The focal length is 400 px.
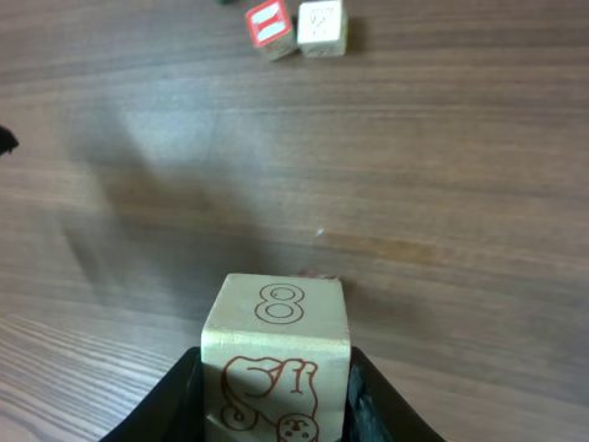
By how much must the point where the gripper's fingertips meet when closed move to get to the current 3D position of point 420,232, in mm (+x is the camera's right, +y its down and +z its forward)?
(97, -26, 203)

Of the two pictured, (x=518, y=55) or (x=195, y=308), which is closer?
(x=518, y=55)

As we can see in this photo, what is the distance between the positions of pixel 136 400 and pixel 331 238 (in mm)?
239

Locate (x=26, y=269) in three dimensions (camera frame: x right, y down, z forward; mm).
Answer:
(-280, 51, 399)

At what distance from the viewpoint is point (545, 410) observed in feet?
0.907

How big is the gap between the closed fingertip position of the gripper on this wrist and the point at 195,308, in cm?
26.8

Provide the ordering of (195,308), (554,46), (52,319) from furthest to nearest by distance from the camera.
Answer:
(52,319)
(195,308)
(554,46)

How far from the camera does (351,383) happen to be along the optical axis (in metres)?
0.081

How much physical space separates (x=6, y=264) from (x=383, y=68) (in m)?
0.421

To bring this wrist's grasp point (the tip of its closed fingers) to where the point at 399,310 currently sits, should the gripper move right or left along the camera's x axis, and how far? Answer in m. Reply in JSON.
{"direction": "right", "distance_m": 0.083}

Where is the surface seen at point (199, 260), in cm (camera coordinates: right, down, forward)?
(-8.4, 3.5, 34.6)

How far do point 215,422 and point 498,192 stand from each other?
0.262m

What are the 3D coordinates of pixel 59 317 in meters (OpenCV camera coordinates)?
(-0.237, 0.097, 0.388)

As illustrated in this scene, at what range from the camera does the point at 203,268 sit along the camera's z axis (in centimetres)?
34.5

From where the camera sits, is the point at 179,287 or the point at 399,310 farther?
the point at 179,287

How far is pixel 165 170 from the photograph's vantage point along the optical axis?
0.355 meters

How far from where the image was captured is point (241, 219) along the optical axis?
33.5cm

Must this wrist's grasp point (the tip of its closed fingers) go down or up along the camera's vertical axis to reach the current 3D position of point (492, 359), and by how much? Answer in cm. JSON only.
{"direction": "down", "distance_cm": 6.2}

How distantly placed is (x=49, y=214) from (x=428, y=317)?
368 mm

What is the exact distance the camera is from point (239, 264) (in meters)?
0.336

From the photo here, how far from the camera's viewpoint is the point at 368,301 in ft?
1.009

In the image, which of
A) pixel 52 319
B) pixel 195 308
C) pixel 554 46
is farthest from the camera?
pixel 52 319

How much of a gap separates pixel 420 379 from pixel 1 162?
1.509ft

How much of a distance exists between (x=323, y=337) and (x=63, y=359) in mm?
403

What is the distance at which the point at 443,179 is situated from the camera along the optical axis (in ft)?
0.963

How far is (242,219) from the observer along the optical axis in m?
0.335
